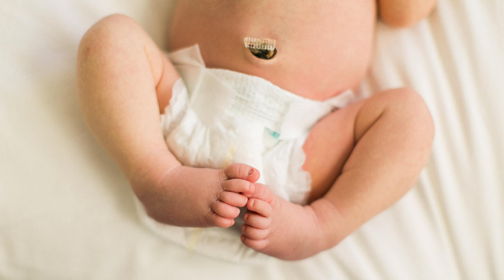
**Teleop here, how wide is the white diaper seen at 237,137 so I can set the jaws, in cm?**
12.5 centimetres

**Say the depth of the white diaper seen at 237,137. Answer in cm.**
26.2 centimetres

